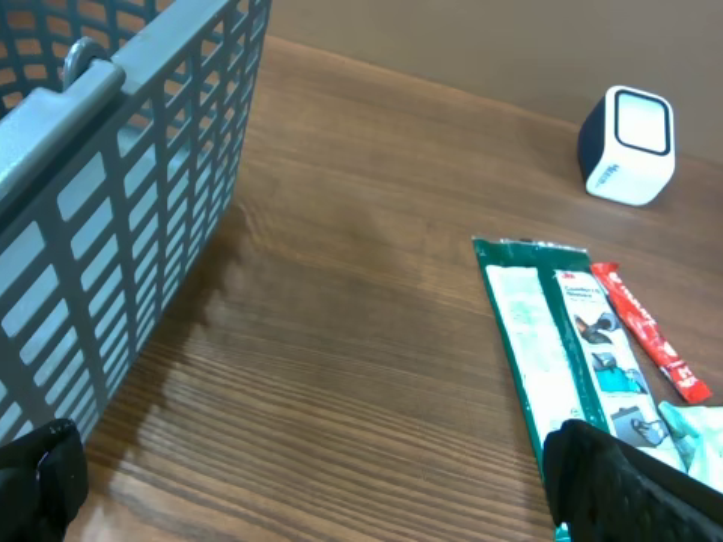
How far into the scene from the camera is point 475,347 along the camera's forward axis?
0.453 m

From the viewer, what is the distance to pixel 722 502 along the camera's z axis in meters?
0.066

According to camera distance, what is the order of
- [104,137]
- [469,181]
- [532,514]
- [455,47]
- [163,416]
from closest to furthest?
[104,137] < [163,416] < [532,514] < [469,181] < [455,47]

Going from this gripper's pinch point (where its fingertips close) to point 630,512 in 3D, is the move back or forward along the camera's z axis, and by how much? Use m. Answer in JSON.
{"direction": "back", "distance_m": 0.017}

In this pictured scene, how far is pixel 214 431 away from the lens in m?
0.351

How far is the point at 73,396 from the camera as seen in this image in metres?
0.255

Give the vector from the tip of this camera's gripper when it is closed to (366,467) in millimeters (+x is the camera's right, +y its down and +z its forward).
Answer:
(12, 112, 269)

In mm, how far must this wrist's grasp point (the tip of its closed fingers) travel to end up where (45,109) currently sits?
120

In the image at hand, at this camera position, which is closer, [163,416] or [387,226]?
[163,416]

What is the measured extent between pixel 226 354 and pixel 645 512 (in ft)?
1.146

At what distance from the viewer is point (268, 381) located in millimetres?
384

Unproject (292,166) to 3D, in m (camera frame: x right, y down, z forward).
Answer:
(-0.076, -0.115, 0.536)

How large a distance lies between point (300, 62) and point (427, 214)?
0.971 feet

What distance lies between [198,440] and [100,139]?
9.90 inches

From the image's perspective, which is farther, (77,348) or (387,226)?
(387,226)

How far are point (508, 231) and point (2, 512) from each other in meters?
0.538

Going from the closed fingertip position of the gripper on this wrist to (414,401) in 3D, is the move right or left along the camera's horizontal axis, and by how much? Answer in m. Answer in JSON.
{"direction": "right", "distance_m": 0.052}

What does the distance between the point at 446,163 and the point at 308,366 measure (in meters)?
0.325

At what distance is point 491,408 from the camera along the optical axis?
419mm

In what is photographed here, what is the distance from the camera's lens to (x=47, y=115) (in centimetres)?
13.0

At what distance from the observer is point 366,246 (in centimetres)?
49.2

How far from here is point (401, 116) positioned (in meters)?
0.639

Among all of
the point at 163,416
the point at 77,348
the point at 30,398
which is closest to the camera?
the point at 30,398

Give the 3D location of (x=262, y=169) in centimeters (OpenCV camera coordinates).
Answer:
(-10.7, -11.0, 52.1)

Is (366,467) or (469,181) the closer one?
(366,467)

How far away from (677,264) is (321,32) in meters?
0.537

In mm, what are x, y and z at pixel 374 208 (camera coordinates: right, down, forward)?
(13, -67, 527)
